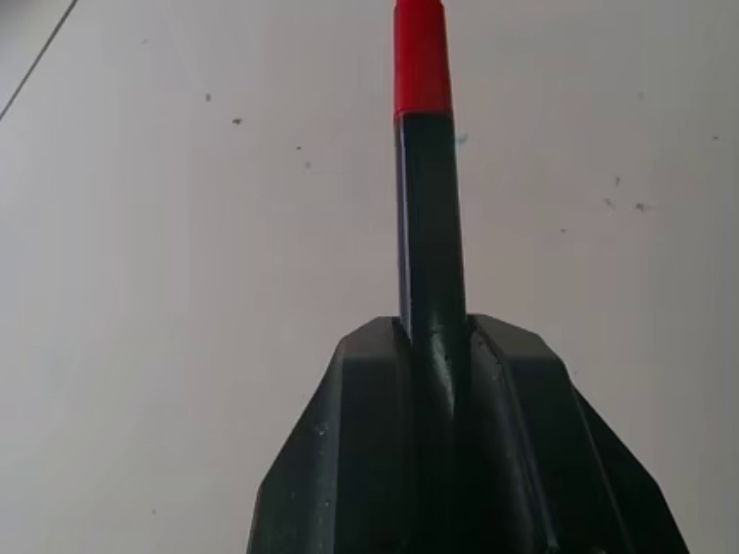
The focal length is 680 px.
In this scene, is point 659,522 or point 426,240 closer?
point 659,522

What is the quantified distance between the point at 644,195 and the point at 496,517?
12.9 cm

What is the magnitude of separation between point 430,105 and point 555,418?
0.056m

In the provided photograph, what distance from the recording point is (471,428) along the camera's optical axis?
0.080m

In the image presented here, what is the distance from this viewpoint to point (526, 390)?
0.229 ft

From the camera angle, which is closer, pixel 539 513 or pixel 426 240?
pixel 539 513

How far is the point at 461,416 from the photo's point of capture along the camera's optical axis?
0.265 feet

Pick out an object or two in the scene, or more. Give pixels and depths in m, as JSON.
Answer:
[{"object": "marker", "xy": [430, 240], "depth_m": 0.095}]

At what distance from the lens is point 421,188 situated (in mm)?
99

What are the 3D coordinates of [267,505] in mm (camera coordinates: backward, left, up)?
(-65, 10, -22)

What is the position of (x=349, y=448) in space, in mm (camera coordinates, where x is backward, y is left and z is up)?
(-65, 2, -17)

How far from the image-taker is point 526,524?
0.203 feet

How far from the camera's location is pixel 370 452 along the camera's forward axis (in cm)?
6.5

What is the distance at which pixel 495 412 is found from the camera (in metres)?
0.073

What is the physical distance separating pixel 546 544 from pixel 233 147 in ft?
0.595

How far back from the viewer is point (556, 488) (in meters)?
0.061
